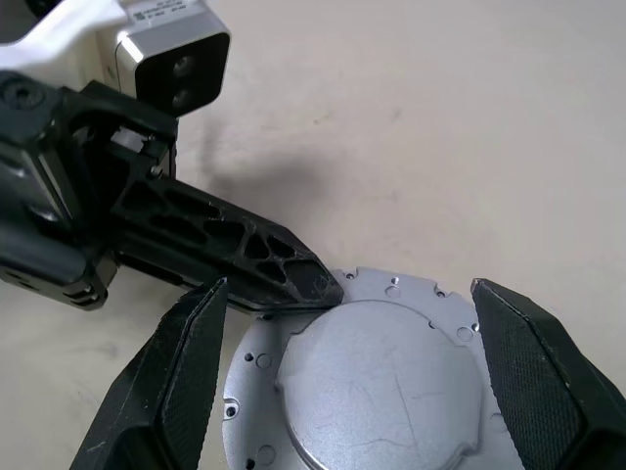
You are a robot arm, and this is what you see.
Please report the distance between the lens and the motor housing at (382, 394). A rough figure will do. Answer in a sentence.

The estimated depth of the motor housing at (382, 394) from the camera is 11 centimeters.

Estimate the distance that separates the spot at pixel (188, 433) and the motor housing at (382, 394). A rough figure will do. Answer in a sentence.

The vector from the spot at pixel (188, 433) to the motor housing at (382, 394) has a length of 6 centimeters.

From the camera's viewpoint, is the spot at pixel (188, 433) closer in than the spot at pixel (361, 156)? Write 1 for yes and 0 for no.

1

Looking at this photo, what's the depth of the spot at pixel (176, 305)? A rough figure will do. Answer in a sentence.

Seen from the camera, the spot at pixel (176, 305) lies at a depth of 9 centimeters.

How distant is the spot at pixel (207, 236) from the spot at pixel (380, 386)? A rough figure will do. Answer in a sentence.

A string stretched from the spot at pixel (380, 386) to the spot at pixel (207, 236) would measure 7 centimeters.

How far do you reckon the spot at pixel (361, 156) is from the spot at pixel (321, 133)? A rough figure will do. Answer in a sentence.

The direct distance between the spot at pixel (361, 156) and the spot at pixel (321, 133) works out to 3 centimeters.

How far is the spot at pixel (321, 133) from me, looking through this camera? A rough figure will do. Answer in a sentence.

The distance between the camera and the spot at pixel (321, 133) comes out to 23 centimeters.

